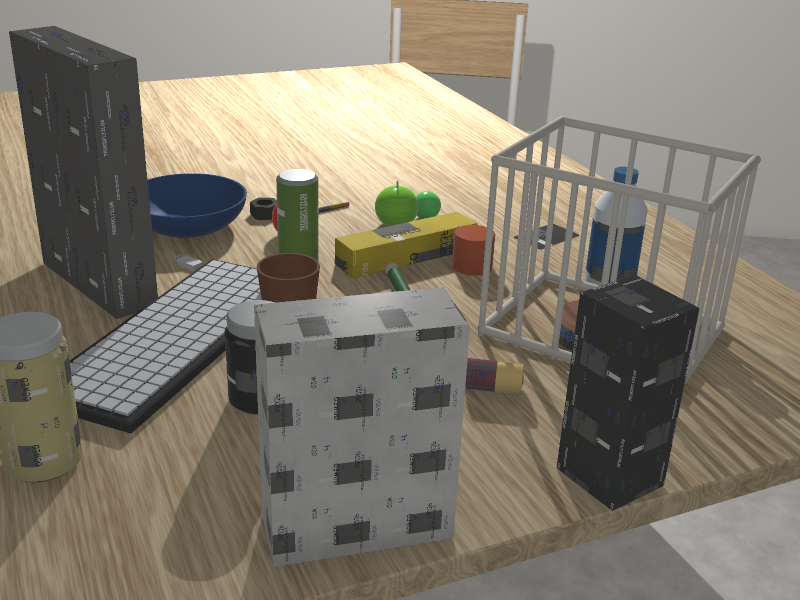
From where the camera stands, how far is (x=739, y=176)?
1.021m

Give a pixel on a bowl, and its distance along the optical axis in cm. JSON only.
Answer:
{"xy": [193, 202], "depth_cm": 145.3}

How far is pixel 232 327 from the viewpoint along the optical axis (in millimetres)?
951

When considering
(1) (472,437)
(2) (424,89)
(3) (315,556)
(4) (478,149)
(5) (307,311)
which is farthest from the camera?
(2) (424,89)

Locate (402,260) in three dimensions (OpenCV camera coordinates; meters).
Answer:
(0.003, -0.053, 1.308)

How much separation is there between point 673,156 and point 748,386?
10.93 inches

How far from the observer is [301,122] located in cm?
186.6

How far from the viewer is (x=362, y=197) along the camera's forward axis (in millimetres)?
1532

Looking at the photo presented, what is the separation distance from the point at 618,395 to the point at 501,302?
1.176ft

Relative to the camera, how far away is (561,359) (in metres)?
1.104

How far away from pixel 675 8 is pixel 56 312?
8.768 ft

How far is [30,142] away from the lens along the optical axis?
1193mm

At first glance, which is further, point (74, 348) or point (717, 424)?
point (74, 348)

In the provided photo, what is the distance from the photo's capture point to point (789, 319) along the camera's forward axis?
121.7 centimetres

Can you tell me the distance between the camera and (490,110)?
3488mm

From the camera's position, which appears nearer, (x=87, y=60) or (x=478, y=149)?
(x=87, y=60)

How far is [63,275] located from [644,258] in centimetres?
78.3

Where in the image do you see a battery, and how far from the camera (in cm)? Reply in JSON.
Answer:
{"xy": [494, 376], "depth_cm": 102.5}

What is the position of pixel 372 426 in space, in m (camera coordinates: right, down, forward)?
(-0.021, 0.099, 0.759)
